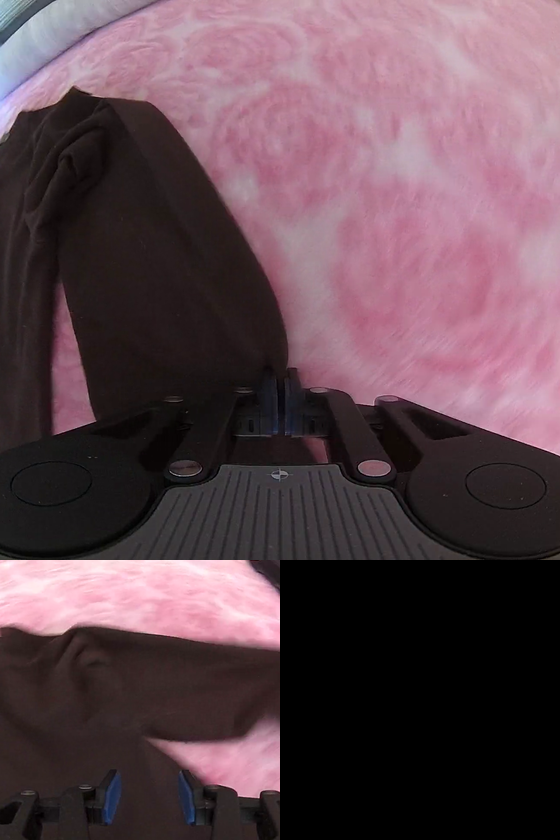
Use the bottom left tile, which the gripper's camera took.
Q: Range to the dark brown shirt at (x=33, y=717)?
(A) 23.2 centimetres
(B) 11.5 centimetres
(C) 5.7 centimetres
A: A
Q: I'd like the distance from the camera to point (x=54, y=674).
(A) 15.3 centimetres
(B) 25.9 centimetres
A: B
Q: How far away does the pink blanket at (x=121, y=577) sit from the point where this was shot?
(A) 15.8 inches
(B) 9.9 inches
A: A
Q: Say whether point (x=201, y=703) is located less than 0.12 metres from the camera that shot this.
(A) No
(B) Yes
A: A
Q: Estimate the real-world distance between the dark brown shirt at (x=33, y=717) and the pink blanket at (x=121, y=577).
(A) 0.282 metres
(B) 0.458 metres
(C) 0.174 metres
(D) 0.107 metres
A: A
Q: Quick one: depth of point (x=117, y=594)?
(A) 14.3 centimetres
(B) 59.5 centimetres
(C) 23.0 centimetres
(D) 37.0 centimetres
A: D
